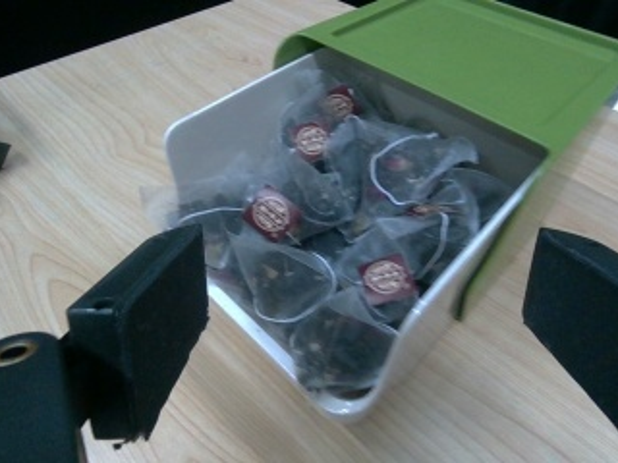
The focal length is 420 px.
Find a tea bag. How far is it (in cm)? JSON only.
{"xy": [340, 342], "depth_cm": 16.4}
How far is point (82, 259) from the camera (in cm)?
27.5
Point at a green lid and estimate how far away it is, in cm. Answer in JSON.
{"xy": [518, 66], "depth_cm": 20.6}
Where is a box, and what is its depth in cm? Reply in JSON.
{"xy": [485, 70], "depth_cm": 20.1}
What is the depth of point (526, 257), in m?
0.29
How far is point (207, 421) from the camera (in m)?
0.21
